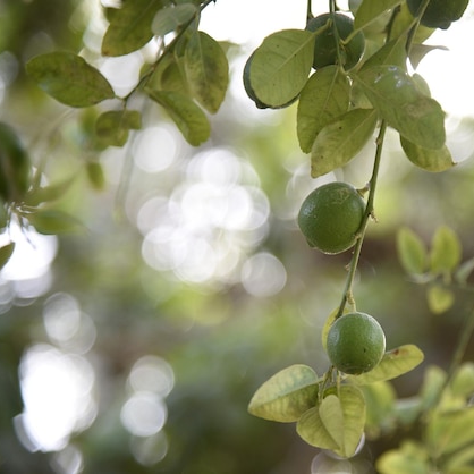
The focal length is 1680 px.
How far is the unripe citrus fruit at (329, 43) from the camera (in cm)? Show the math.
Opposite edges: (308, 21), (357, 63)
Physical span ≈ 3.6 cm
Span in pixels = sqrt((357 - 308)^2 + (63 - 21)^2) = 65 px
Depth = focal length * physical span / span in pixels = 1680 * 3.6 / 65 = 93.0 cm
